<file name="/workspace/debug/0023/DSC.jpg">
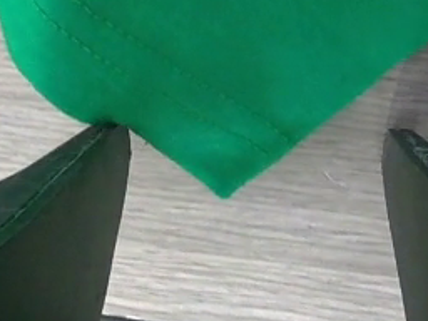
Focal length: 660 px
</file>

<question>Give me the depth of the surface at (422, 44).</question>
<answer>133mm</answer>
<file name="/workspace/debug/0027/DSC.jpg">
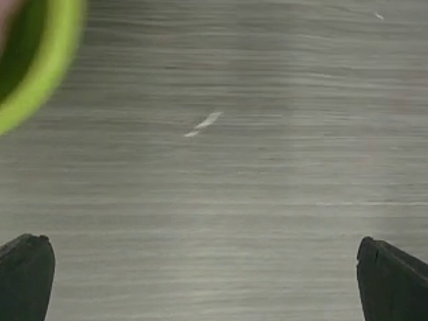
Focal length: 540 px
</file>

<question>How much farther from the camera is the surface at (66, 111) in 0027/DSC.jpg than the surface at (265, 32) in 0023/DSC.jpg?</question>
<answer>153mm</answer>
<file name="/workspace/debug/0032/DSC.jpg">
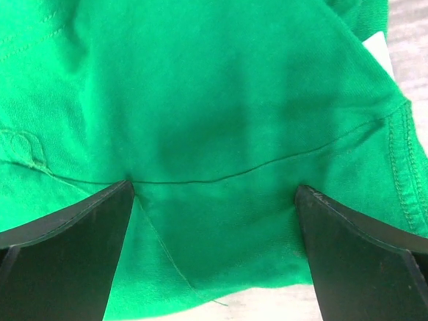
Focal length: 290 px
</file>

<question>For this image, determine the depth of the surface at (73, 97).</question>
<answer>158mm</answer>
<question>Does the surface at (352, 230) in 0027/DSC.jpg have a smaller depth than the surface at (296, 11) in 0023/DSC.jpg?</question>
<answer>nope</answer>
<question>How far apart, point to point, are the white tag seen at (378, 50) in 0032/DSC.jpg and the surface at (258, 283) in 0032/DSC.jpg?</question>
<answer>134mm</answer>
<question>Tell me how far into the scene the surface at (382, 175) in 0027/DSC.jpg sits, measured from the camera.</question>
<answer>308mm</answer>
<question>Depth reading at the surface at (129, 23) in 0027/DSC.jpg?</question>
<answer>285mm</answer>
